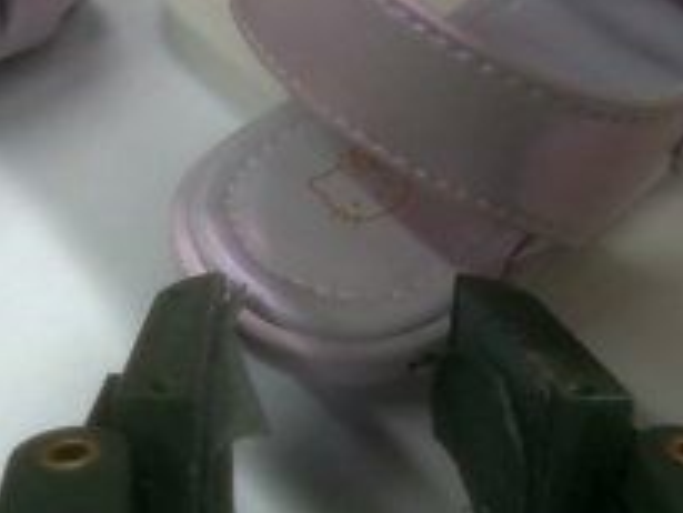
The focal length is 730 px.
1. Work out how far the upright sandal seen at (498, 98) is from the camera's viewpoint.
8.8 cm
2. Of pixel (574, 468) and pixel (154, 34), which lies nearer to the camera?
Pixel (574, 468)
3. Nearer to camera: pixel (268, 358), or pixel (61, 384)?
Pixel (268, 358)
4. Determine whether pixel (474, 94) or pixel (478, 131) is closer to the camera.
Pixel (474, 94)
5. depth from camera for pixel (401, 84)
9.5 cm
